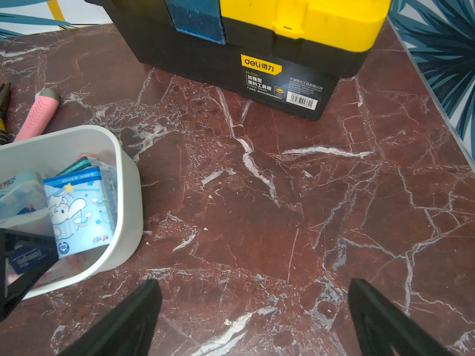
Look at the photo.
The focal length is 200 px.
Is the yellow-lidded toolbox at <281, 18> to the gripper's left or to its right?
Right.
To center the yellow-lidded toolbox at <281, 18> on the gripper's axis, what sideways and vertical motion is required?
1.0 in right; 5.0 in up.
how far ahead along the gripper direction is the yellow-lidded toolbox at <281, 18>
6.3 in.
